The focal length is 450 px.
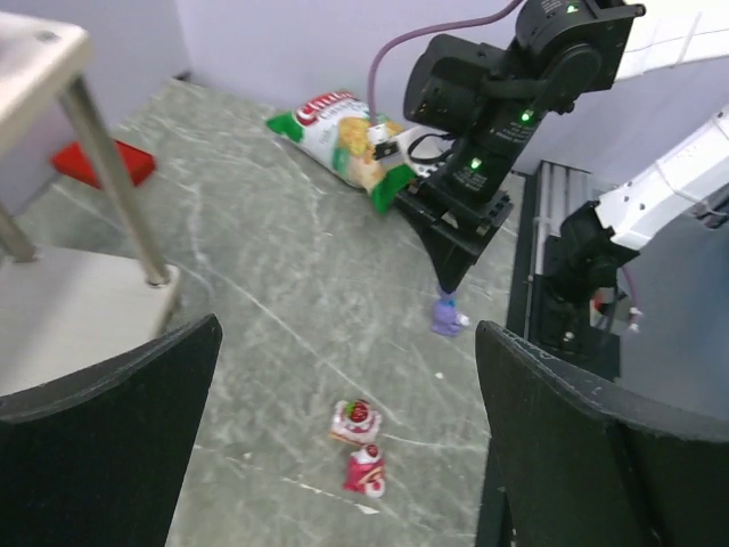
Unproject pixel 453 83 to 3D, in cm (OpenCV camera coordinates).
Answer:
(7.3, -15.4, 35.6)

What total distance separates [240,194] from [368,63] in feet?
1.065

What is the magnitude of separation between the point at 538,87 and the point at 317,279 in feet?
1.247

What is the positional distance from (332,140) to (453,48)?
366 millimetres

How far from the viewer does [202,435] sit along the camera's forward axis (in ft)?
1.608

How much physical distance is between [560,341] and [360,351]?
0.889 ft

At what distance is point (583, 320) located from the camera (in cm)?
61.9

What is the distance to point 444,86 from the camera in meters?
0.357

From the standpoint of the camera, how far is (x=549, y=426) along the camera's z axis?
0.089 m

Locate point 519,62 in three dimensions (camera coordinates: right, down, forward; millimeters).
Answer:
(125, -170, 352)

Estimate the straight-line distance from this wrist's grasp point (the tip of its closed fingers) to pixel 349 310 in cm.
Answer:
45.4

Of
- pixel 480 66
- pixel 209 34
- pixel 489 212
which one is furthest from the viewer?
pixel 209 34

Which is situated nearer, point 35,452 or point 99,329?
point 35,452

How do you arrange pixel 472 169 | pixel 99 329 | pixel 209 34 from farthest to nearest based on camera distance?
pixel 209 34
pixel 99 329
pixel 472 169

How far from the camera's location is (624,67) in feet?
1.102

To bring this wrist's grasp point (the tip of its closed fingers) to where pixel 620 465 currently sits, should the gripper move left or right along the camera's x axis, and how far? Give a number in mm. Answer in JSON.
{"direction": "right", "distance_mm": 44}

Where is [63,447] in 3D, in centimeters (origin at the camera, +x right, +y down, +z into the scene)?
(-5.0, 2.9, 7.4)

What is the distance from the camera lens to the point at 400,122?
2.771ft

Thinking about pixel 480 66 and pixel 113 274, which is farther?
pixel 113 274

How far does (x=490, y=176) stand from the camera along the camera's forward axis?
41.2 centimetres

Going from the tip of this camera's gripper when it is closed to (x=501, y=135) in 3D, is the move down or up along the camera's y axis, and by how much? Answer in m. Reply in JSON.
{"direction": "up", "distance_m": 0.139}

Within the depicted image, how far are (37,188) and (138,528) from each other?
74.0 cm

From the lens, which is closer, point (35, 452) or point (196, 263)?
point (35, 452)

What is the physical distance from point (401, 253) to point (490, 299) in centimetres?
14.5

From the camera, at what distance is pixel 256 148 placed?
770mm

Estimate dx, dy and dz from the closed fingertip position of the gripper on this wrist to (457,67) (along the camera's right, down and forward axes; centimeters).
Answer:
(8.0, -18.1, 19.8)

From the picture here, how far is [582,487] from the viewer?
2.97 inches
